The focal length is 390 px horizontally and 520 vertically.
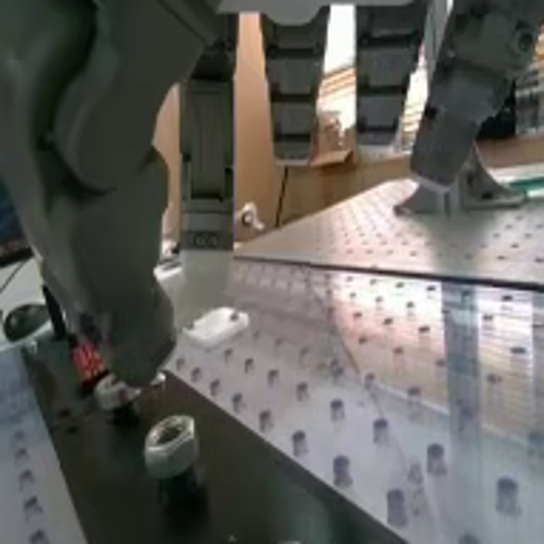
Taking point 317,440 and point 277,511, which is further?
point 317,440

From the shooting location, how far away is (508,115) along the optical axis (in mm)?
2111

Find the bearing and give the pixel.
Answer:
(115, 394)

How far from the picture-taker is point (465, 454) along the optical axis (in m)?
0.139

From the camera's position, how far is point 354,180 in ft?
9.861

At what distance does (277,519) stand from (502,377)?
11.2 centimetres

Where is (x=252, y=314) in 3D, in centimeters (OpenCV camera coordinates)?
(-1.6, 2.6, 31.4)

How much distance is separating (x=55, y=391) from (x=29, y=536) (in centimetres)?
11.5

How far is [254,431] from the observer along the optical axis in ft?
0.554

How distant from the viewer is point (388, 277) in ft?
1.020

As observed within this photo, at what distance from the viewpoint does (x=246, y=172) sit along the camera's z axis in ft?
10.482

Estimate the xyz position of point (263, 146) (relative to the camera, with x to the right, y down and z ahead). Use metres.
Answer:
(-0.073, -0.793, 3.308)

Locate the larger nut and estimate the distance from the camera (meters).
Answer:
(172,448), 0.139 meters

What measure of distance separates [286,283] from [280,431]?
19.3 centimetres

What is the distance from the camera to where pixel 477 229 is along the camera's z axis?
36.9 cm

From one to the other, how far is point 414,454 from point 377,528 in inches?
1.52

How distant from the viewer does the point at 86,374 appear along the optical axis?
0.796 ft

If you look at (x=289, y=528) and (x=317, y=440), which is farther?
(x=317, y=440)

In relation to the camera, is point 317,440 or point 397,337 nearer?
point 317,440
